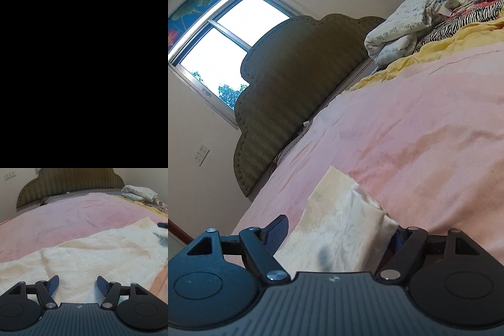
Straight-line distance, the folded white quilt at pixel [141, 194] to the padded olive headboard at pixel [70, 184]: 105.1 cm.
The point at [19, 265] and the pink bed cover at pixel [54, 219] sit about 25.8 cm from each other.
The point at [61, 180] and the point at [149, 270] are 156.4 cm apart.
The range from the camera to the point at [19, 265] is 17.4 cm.
The distance from the camera to the point at [109, 212] is 40.1 cm.
From the point at [109, 212] to the point at [103, 285] it is 37.0 cm.
The estimated depth of the folded white quilt at pixel [141, 194] from the camera is 75.4 cm.
The distance of the point at [30, 251] from the point at [92, 225] is about 20.6 cm.
